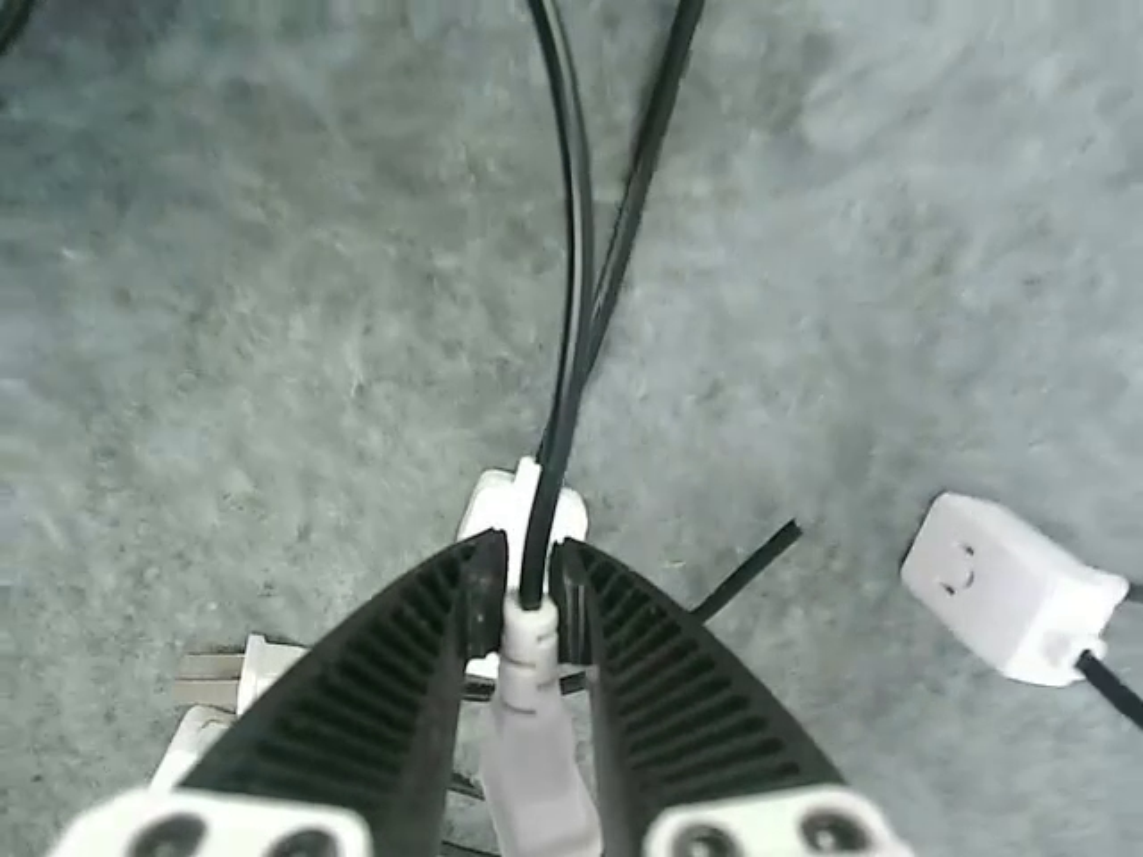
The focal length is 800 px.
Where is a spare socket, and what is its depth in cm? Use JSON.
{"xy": [1001, 586], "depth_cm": 19.5}
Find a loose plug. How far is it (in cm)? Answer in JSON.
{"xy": [229, 675], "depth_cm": 20.9}
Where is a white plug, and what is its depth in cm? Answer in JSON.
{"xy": [527, 716], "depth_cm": 12.8}
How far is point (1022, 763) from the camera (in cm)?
26.6
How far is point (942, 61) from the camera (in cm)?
18.9
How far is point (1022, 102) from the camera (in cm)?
19.5
